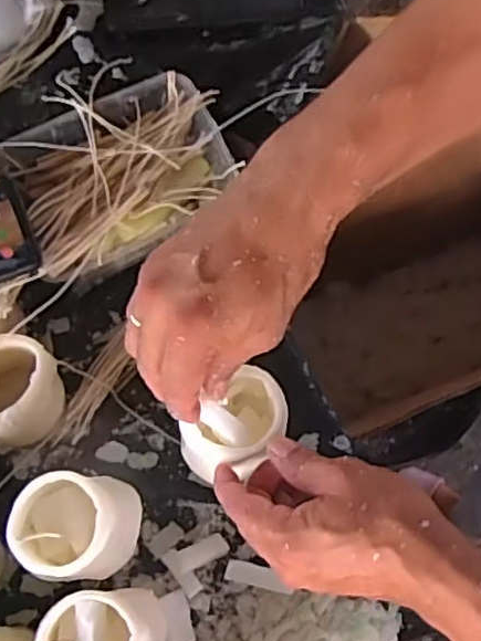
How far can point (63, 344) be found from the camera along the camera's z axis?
55.1 centimetres

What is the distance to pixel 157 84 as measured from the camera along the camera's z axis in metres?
0.55

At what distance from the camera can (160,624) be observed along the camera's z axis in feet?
1.38

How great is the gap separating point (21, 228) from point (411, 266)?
58.0 centimetres

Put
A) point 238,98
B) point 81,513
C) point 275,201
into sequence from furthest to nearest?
point 238,98, point 81,513, point 275,201

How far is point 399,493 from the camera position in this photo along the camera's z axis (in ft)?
1.18

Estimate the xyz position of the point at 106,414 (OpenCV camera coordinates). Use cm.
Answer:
(-10.6, 7.6, 53.7)

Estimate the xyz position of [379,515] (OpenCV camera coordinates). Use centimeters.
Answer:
(7.3, 10.3, 35.1)

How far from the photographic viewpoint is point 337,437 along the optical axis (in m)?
0.54

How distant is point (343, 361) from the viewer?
873mm

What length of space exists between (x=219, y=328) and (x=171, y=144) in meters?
0.24

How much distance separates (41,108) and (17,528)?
322 mm

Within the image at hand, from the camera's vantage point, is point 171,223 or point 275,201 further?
point 171,223

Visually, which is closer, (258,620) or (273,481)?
(273,481)

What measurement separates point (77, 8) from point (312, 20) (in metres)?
0.19

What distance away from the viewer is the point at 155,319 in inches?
13.97

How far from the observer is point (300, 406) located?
0.54 meters

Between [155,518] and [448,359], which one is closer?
[155,518]

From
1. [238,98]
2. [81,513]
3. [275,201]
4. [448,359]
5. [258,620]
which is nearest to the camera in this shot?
[275,201]

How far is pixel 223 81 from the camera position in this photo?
607 mm

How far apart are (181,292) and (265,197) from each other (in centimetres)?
6.2

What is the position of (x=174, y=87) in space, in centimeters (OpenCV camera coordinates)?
(-5.1, -17.2, 54.7)

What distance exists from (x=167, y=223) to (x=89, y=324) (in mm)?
111
